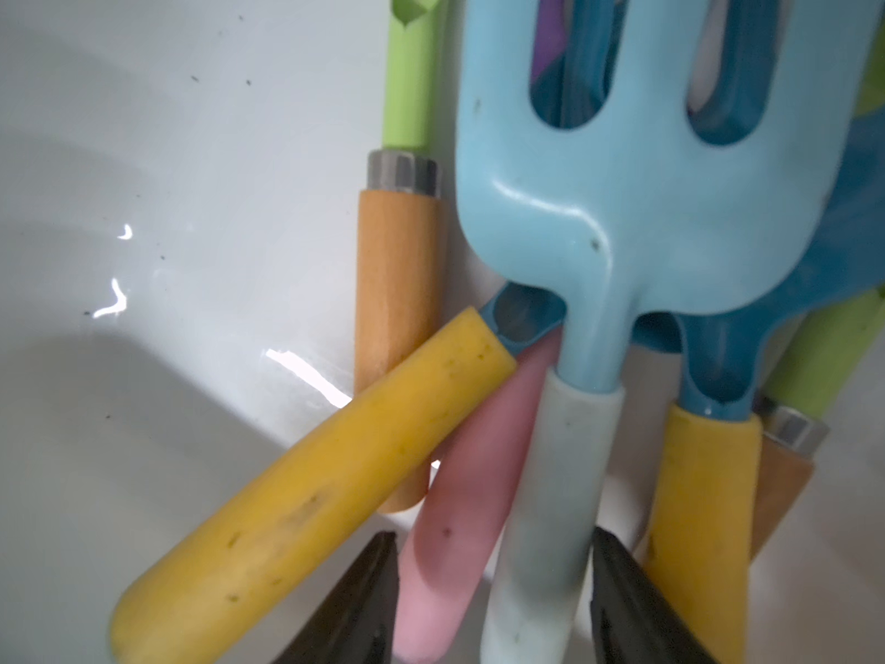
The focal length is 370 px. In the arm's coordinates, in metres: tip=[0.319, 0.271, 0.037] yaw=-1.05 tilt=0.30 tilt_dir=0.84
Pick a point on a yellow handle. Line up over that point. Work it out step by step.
Yellow handle: at (213, 586)
Where the gripper would land: (494, 537)
Offset right in the picture ≈ -0.054 m
Offset up in the picture ≈ 0.006 m, ignoring height (the point only appears below the landing spot because of the viewpoint)
Picture right, in the arm's axes = (cos(yaw), sin(yaw)) = (cos(-1.05), sin(-1.05)) = (0.498, -0.867)
Picture up, in the arm's axes = (-sin(yaw), cos(yaw)) = (0.867, 0.498)
Move = offset right · picture right + offset up · picture up = -0.054 · (0.498, -0.867) + 0.006 · (0.867, 0.498) = (-0.022, 0.050) m
New position = tip + move = (0.319, 0.271) + (-0.022, 0.050) = (0.297, 0.321) m
Distance to move = √((-0.022)² + 0.050²) = 0.055 m
Lined up to begin with (within 0.02 m)? 0.055 ≥ 0.02, so no
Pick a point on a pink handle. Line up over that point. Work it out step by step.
Pink handle: at (445, 554)
Where the gripper would land: (494, 537)
Offset right in the picture ≈ -0.012 m
Offset up in the picture ≈ -0.006 m
Picture right, in the arm's axes = (cos(yaw), sin(yaw)) = (cos(-1.05), sin(-1.05)) = (0.498, -0.867)
Picture up, in the arm's axes = (-sin(yaw), cos(yaw)) = (0.867, 0.498)
Move = offset right · picture right + offset up · picture up = -0.012 · (0.498, -0.867) + (-0.006) · (0.867, 0.498) = (-0.011, 0.007) m
New position = tip + move = (0.319, 0.271) + (-0.011, 0.007) = (0.308, 0.278) m
Distance to move = √((-0.011)² + 0.007²) = 0.013 m
Lined up to begin with (within 0.02 m)? 0.013 < 0.02, so yes
